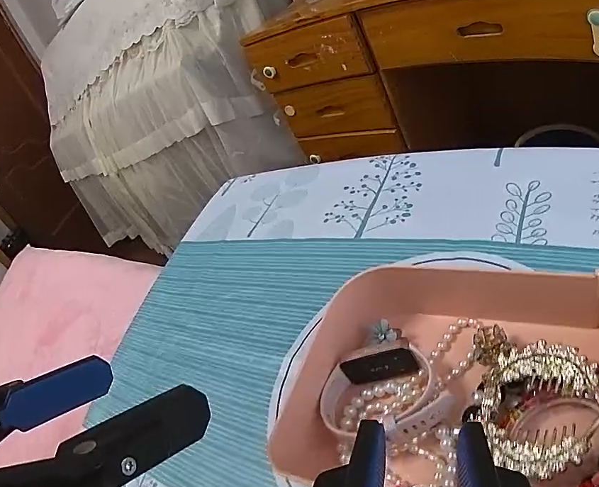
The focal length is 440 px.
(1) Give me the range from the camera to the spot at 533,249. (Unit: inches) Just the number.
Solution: 10.1
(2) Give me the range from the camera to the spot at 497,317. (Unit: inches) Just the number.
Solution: 9.0
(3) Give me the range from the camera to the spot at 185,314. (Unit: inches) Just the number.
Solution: 15.8
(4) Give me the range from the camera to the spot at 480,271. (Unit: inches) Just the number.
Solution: 8.2
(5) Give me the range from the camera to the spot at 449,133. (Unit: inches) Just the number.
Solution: 42.4
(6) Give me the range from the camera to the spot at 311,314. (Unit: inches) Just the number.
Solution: 12.4
